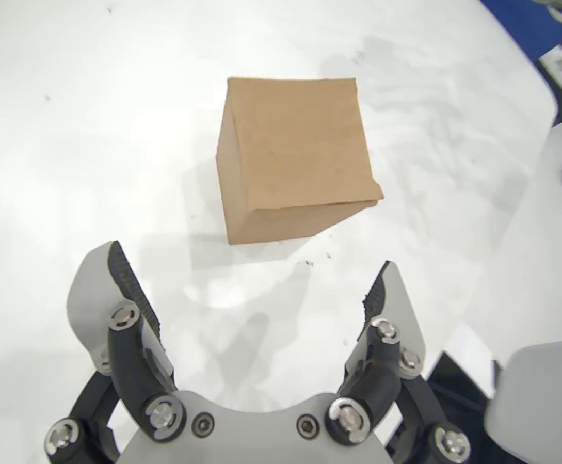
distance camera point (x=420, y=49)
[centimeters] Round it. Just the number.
36
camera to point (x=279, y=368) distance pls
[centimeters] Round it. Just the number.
19
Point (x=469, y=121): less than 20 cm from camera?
no
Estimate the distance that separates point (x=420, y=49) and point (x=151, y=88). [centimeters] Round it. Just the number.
36
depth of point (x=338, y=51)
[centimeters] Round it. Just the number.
30
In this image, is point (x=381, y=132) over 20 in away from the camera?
no
